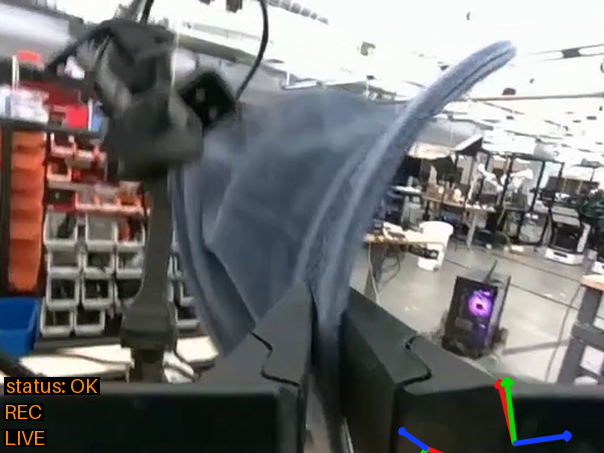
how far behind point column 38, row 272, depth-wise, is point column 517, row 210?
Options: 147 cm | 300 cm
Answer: 300 cm
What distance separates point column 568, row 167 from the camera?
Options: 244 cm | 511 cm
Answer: 511 cm
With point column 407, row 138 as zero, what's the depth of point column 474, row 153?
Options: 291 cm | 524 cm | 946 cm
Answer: 524 cm
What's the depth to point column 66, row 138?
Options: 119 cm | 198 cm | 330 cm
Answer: 198 cm
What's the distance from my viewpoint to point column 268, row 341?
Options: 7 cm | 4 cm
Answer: 7 cm
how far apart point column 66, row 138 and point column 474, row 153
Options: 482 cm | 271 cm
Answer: 482 cm
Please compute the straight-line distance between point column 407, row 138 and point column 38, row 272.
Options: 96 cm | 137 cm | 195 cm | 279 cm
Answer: 279 cm
